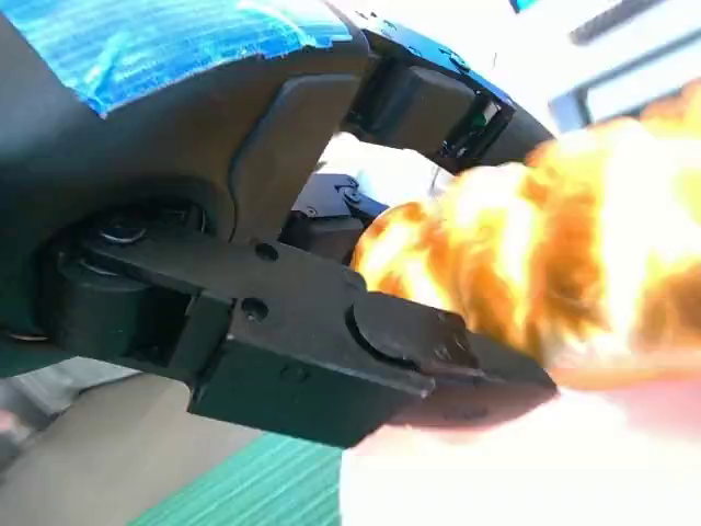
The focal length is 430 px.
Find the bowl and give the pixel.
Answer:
[526,472]

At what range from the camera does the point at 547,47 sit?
0.763 meters

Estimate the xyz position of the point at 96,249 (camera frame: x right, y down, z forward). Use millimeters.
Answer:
(-33, -2, 55)

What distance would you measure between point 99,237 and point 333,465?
0.946ft

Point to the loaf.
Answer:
(548, 275)

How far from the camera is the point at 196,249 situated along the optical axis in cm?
6.3

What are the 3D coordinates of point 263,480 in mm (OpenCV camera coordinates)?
(-66, 165, 329)

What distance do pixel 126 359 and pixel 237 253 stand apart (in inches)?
0.93

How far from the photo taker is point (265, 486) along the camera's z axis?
1.061ft

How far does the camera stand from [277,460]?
34.1 centimetres

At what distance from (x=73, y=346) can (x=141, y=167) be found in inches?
1.13

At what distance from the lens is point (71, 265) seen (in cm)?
5.6

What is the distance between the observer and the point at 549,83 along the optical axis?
783 millimetres

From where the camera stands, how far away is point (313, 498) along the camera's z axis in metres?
0.287

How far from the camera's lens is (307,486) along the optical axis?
30.0 cm
